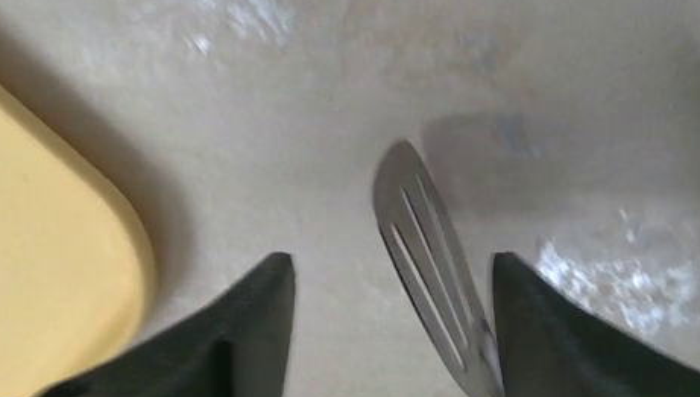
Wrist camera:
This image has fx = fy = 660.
Input: Tell me how far it is between the spot at pixel [413, 196] and the spot at pixel [450, 201]. [mm] A rough figure will do.
Output: 10 mm
Input: What is the direct line distance between the spot at pixel [50, 279] and the spot at pixel [428, 120]?
[1] 123 mm
[2] 59 mm
Output: [1]
Input: Which has more distance from the camera: the spot at pixel [50, 279] or the spot at pixel [413, 196]?
[1] the spot at pixel [413, 196]
[2] the spot at pixel [50, 279]
Output: [2]
